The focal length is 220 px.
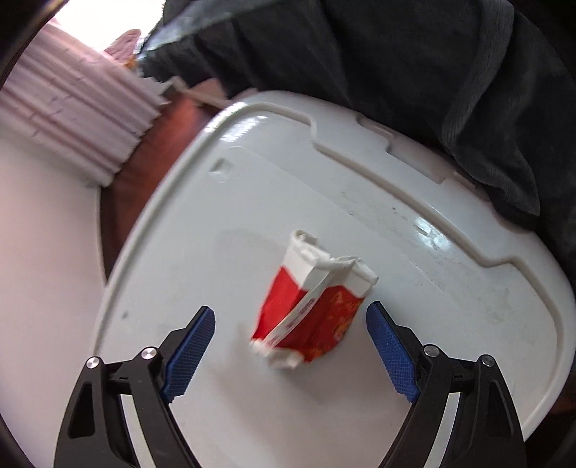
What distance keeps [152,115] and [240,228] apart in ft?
5.682

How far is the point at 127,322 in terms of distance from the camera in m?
0.213

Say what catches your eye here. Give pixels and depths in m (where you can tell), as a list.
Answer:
- pink curtain (71, 118)
- dark blanket (396, 79): 0.098 m
- carton (314, 305): 0.105 m
- bench (450, 273): 0.106 m

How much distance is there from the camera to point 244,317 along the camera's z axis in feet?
0.501

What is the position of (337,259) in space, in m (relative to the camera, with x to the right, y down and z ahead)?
(0.021, 0.005, 0.098)

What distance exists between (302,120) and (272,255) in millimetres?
121

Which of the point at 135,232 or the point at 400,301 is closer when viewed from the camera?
the point at 400,301

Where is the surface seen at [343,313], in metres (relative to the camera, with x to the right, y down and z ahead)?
(0.029, 0.035, 0.115)

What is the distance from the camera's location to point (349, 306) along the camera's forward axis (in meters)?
0.114

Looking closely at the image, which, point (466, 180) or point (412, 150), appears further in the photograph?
point (412, 150)

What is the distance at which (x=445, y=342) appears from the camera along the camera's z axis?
0.319 ft

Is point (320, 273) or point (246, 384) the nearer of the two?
point (320, 273)

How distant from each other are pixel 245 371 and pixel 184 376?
84 millimetres

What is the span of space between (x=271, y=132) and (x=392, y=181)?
0.121 metres

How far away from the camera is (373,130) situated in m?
0.140

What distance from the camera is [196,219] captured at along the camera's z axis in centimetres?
19.6

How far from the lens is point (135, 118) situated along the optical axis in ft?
3.601

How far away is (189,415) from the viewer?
0.493 ft
